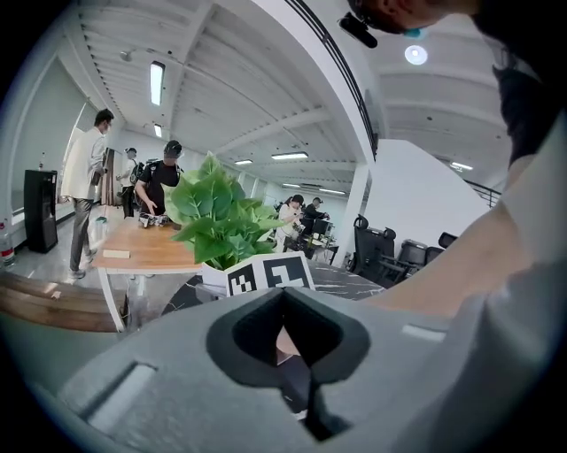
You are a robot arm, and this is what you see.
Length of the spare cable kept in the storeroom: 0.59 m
> Find the depth of the surface at [398, 192].
~2.71 m.
> Give the depth of the plant seen at [221, 217] relative to the camera.
~0.17 m.
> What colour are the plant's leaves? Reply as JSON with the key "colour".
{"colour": "green"}
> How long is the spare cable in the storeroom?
The spare cable is 0.59 m long.
> What's the camera depth reading for the surface at [392, 124]?
~3.64 m.
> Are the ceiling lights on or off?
The ceiling lights are on.
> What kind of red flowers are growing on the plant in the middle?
The plant has no red flowers to be seen, only leaves.
